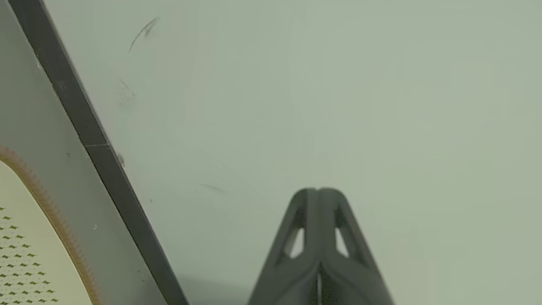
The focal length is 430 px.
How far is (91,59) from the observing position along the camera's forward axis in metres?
0.628

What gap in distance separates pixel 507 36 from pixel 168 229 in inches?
23.94

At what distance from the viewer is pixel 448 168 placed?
58.6cm

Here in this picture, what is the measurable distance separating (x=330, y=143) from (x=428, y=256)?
10.09 inches

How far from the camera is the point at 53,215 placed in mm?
450

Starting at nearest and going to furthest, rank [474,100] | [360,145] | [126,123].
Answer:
[474,100] < [360,145] < [126,123]

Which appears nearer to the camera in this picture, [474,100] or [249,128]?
[474,100]

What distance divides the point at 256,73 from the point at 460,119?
272mm

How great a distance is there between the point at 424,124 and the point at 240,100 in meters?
0.251

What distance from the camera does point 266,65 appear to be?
1.869 ft

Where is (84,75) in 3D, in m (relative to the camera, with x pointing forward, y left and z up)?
(0.646, 0.261, 0.109)

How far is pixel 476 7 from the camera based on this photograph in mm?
464

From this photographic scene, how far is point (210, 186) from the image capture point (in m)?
0.709

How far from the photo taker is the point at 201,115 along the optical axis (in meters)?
0.636

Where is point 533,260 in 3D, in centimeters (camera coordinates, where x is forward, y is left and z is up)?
(63.6, -40.6, -16.9)

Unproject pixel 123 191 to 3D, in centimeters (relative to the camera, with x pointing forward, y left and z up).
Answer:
(75.4, 23.9, -6.5)

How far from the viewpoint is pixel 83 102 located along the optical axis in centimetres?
66.9

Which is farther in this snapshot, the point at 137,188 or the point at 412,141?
the point at 137,188

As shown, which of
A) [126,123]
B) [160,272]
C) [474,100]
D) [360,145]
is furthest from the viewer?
[160,272]

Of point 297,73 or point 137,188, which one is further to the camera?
point 137,188

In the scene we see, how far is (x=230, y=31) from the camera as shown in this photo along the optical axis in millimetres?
555

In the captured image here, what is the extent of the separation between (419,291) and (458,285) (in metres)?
0.066

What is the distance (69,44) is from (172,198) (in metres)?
0.277
